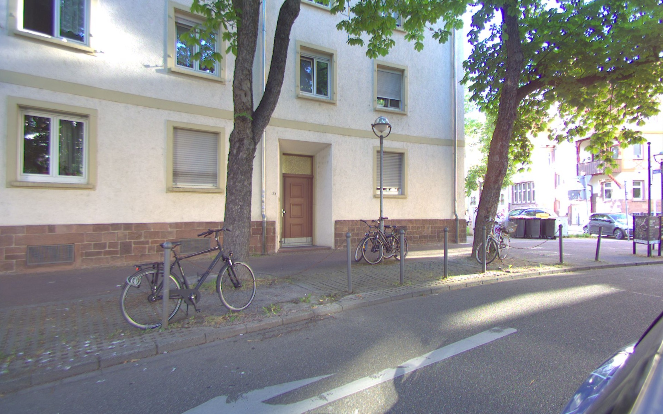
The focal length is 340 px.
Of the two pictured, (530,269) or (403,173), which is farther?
(403,173)

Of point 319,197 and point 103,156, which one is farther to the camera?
point 319,197

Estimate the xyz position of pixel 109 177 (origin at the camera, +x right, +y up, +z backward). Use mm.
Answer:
(-5123, 580, -8070)

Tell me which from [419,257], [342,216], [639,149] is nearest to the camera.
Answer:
[419,257]

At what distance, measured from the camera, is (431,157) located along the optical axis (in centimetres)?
1321

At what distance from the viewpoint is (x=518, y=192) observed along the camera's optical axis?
45.7 metres

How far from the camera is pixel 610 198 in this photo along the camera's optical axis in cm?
3480

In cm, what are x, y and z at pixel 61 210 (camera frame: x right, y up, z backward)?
(-580, -15, -749)

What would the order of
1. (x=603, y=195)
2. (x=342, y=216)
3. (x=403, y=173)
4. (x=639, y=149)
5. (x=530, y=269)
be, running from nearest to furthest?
(x=530, y=269), (x=342, y=216), (x=403, y=173), (x=603, y=195), (x=639, y=149)

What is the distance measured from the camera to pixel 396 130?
496 inches

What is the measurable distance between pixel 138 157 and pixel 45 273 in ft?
10.0

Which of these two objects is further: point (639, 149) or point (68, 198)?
point (639, 149)

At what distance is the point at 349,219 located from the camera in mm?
11685

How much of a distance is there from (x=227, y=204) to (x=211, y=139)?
4075 millimetres

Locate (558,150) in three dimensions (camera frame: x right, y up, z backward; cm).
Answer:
(2681, 582, -3967)

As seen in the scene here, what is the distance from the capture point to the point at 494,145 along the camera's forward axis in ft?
31.1

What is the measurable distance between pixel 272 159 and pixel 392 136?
4665mm

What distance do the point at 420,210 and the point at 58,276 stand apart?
35.7 feet

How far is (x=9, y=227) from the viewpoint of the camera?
691 cm

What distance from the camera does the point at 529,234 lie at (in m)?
17.5

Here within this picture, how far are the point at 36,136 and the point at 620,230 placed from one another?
88.0 feet

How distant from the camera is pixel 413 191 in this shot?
12.9 m

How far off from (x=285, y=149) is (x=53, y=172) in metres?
6.04
